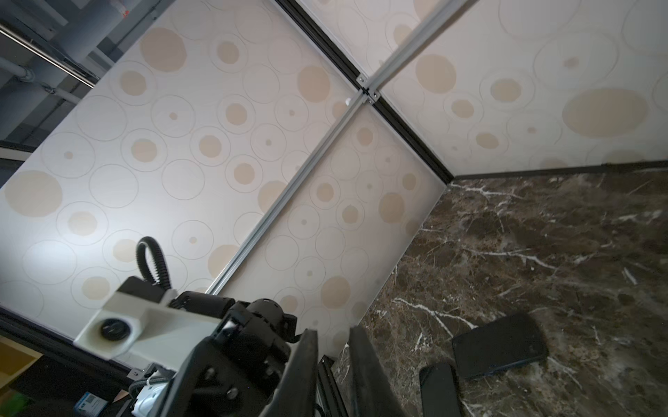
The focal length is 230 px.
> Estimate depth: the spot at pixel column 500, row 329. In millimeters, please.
417
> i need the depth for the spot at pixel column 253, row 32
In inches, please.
26.8
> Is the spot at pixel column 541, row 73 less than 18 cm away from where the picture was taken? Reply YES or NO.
NO.
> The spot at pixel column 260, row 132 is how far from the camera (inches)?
27.4
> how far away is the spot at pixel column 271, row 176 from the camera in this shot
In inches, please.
28.0
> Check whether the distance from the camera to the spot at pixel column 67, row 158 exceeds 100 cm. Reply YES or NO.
NO.
